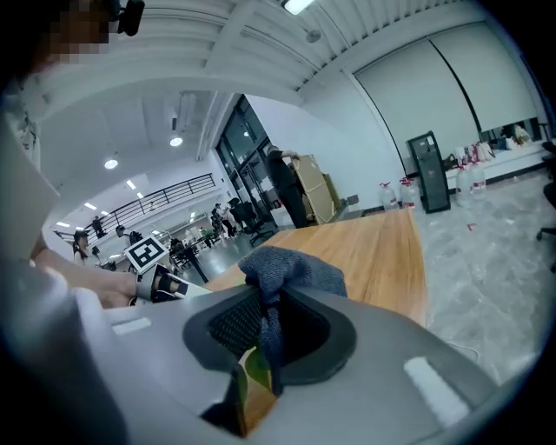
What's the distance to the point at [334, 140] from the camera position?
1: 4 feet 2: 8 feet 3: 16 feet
2
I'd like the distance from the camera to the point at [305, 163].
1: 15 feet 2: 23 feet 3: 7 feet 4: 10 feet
3
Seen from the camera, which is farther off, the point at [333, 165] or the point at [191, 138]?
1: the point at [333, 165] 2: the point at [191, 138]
2
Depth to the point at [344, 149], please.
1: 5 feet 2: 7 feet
2
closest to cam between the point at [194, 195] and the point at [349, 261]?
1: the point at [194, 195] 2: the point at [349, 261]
2
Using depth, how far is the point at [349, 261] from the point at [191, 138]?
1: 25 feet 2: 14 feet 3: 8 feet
1
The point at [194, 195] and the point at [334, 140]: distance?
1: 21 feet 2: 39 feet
1
